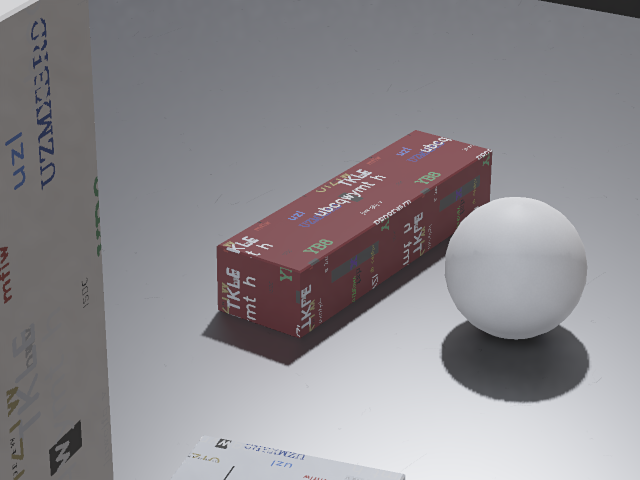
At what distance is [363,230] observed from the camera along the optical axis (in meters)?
0.874

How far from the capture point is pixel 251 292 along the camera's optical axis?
2.812 feet

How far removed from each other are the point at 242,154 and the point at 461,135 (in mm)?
134

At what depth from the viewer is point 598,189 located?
1.007 m

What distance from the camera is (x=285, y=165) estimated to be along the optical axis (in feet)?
3.395

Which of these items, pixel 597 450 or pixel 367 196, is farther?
pixel 367 196

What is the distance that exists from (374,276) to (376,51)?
1.136ft

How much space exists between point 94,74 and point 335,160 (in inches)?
8.19

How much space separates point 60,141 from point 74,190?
1.7 cm

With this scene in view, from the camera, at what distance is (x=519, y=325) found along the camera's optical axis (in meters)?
0.824

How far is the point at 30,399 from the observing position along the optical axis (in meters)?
0.461

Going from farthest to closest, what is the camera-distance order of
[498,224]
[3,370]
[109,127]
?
[109,127] → [498,224] → [3,370]

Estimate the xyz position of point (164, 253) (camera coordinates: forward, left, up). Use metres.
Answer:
(0.932, 0.081, -0.007)

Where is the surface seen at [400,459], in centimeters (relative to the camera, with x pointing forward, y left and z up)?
(75.7, -3.4, -9.3)

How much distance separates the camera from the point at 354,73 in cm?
117.0

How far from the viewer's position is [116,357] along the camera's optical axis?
83.4 centimetres

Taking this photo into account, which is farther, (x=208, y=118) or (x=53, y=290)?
(x=208, y=118)
